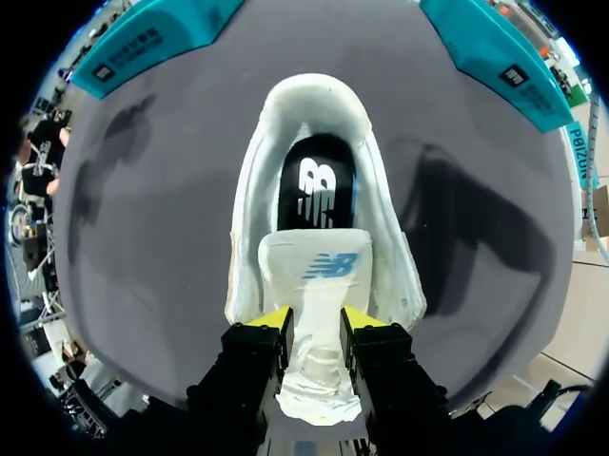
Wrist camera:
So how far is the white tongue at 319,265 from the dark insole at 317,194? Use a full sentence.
Going straight from the white tongue at 319,265 to the dark insole at 317,194 covers 6.9 cm.
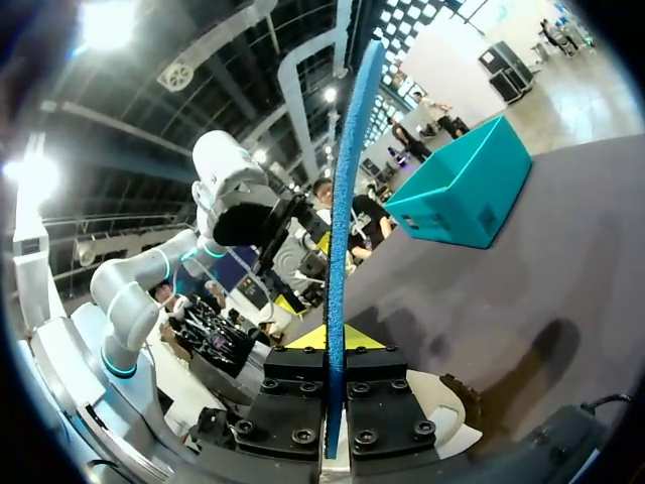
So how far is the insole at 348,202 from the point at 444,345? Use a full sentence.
Going straight from the insole at 348,202 to the point at 444,345 covers 28.8 cm.
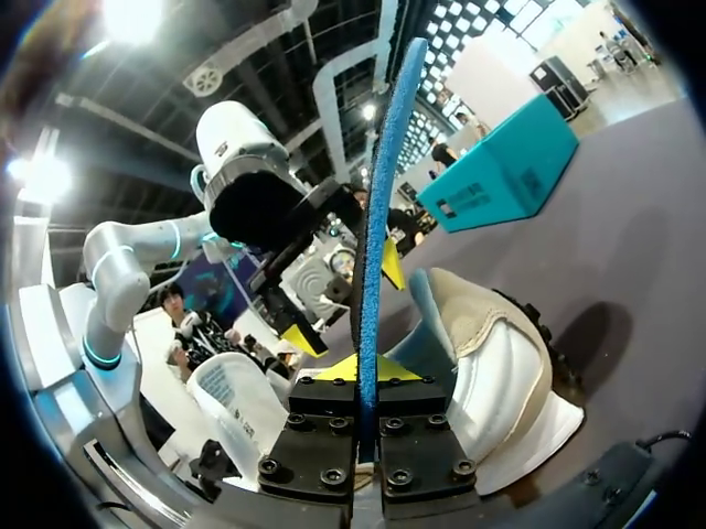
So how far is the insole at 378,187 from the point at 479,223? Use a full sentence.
Going straight from the insole at 378,187 to the point at 479,223 covers 45.5 cm.
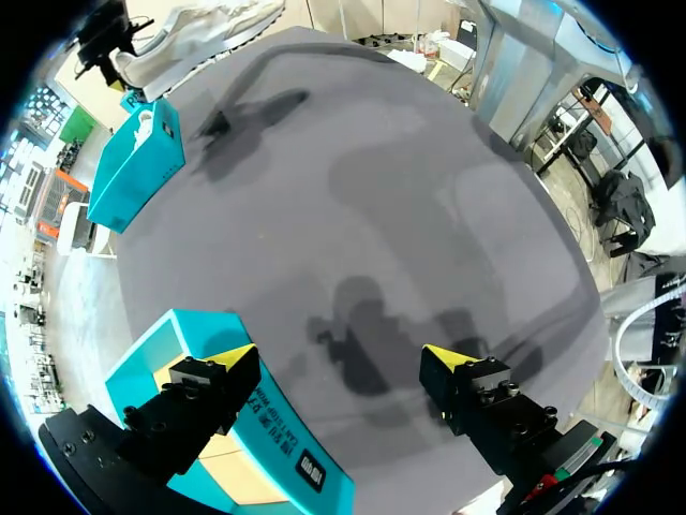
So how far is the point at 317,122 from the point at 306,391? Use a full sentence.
Going straight from the point at 317,122 to the point at 306,391 covers 49.0 cm.
